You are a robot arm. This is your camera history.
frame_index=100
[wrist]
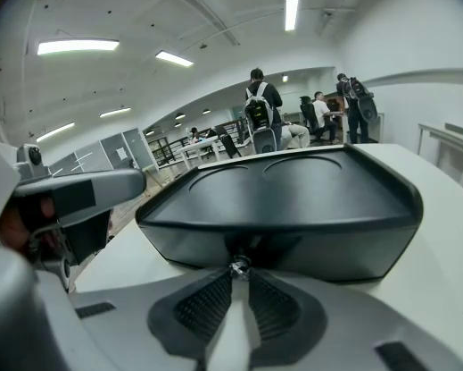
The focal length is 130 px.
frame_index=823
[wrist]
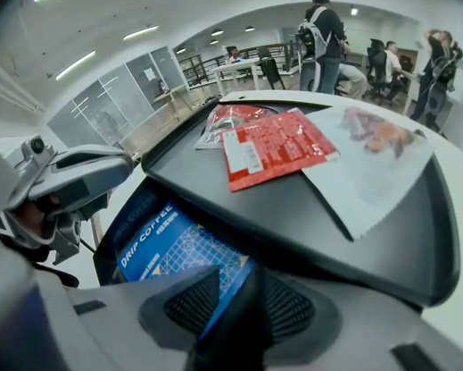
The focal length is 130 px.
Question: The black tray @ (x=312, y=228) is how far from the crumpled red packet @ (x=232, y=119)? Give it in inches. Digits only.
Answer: 4.4

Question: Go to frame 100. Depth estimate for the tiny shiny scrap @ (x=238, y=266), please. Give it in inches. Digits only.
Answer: 3.8

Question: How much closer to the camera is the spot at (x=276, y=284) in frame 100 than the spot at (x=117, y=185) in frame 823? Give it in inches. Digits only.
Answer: 1.9

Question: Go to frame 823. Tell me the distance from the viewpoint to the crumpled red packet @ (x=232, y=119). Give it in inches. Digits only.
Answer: 4.7

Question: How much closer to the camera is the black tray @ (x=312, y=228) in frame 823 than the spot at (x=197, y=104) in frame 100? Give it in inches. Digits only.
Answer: 173.6

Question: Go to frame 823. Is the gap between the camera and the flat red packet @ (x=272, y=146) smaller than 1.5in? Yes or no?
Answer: no

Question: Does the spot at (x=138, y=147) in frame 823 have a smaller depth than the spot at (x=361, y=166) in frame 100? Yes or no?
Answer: no

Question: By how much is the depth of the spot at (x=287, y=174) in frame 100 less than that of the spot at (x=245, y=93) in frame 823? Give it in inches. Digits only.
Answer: 11.8

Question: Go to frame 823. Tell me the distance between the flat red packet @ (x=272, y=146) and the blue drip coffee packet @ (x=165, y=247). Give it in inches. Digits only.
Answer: 5.1

